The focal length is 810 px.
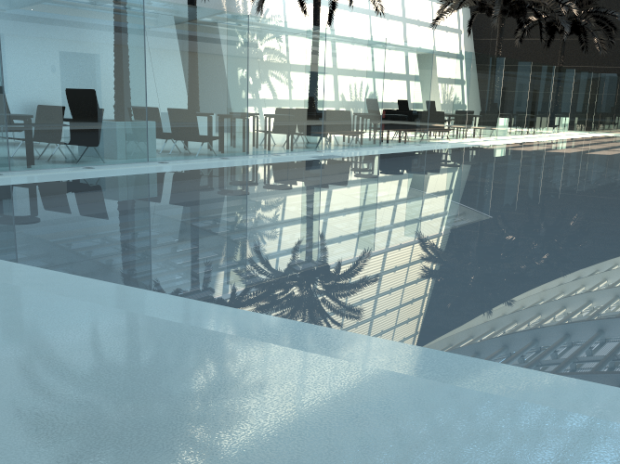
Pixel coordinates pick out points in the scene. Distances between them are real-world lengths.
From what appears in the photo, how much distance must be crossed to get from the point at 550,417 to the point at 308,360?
3.95 feet

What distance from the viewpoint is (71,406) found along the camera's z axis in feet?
10.6

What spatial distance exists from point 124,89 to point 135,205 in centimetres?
497

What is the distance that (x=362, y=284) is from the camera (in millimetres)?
5812

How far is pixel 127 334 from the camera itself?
4.25 meters

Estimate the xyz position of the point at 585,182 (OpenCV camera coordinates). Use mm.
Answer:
(4785, -844, 14299)

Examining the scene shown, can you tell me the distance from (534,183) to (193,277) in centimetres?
927

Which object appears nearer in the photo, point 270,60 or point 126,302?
point 126,302

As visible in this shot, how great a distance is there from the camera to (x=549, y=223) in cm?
920

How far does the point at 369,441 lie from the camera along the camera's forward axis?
2978mm

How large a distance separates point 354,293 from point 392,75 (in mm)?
16809

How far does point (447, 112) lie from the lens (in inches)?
978

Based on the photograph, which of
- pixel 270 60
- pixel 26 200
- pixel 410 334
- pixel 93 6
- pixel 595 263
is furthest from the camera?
pixel 270 60

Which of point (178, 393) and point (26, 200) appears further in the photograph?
point (26, 200)

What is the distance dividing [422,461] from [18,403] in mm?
1653

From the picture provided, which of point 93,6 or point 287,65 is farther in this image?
point 287,65

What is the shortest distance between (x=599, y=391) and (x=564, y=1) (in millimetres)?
29159

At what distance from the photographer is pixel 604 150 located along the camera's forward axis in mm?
24609

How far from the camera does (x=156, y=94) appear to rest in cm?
1448

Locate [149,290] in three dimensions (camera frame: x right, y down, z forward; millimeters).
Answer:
(-1073, 391, 5428)

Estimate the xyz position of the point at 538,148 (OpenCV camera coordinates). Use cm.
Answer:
(684, -247, 2475)

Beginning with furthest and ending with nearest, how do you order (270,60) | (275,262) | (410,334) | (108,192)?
(270,60) > (108,192) > (275,262) > (410,334)

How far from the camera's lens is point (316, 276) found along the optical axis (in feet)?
19.8
